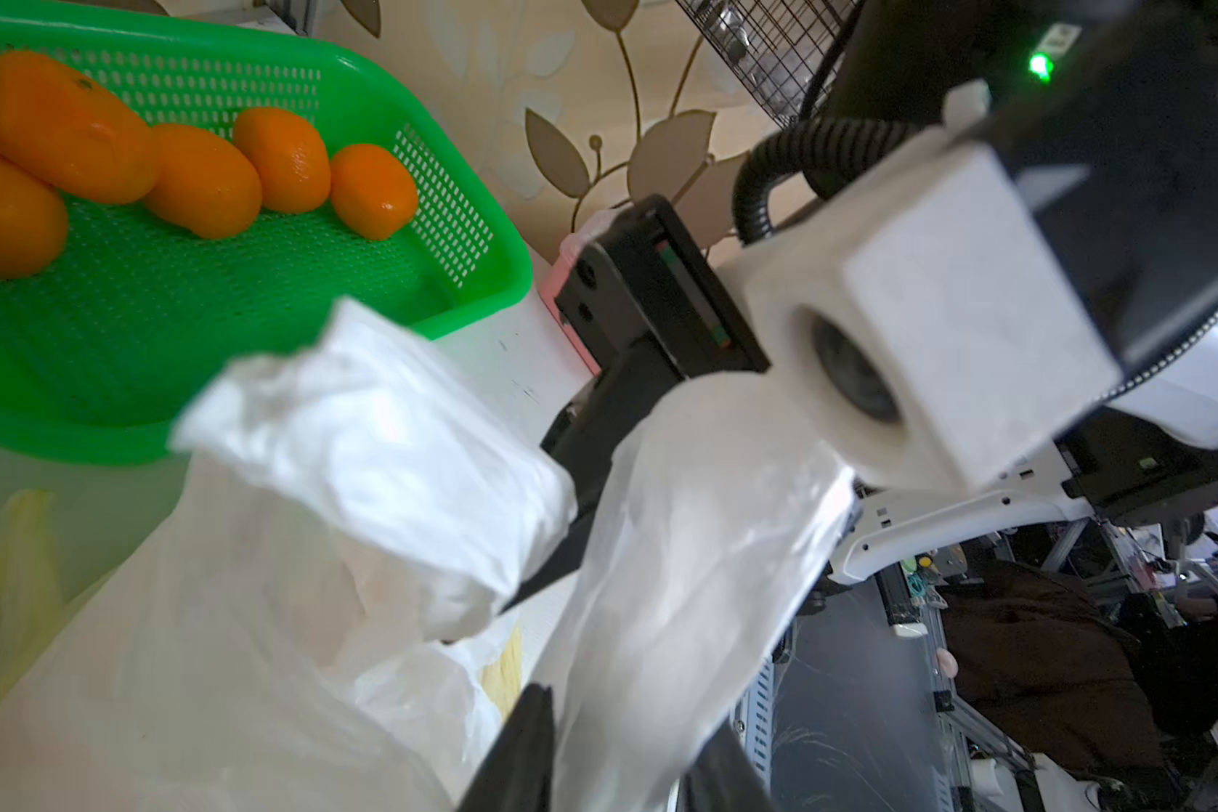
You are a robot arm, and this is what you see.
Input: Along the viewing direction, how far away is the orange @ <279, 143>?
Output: It's about 38.2 centimetres away.
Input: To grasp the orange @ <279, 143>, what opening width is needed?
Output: Around 5.5 centimetres across.
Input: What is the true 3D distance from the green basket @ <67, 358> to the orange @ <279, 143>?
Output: Around 20.3 centimetres, point to point.
